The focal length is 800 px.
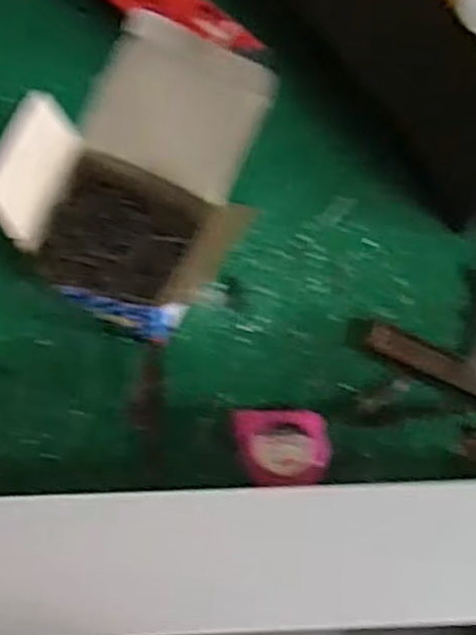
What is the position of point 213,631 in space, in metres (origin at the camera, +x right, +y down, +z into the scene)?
(-0.020, 0.249, 0.603)

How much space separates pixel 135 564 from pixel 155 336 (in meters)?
0.19

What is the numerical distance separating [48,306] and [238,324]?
0.16m

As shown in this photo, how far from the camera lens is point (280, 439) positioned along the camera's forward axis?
630 mm

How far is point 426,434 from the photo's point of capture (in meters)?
0.67

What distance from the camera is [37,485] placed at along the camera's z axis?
63.0 centimetres

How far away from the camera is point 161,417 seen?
0.65 metres

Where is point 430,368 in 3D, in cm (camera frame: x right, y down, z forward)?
(16.3, 4.5, 67.8)

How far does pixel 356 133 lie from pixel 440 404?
0.819 ft

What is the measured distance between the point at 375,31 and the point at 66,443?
0.43 metres

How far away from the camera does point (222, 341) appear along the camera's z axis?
67.6 centimetres

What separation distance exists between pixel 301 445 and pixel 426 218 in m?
0.24

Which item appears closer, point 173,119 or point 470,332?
point 173,119

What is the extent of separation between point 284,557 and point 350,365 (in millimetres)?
170

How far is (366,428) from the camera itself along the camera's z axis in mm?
661

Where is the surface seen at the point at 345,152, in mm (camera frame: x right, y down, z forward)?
(95, -140, 744)

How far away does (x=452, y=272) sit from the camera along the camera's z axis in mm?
704

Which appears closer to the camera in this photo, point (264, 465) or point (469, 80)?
point (264, 465)

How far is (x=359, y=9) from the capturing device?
733mm

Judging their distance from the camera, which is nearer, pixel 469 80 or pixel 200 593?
pixel 200 593

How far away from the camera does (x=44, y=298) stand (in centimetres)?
66.6
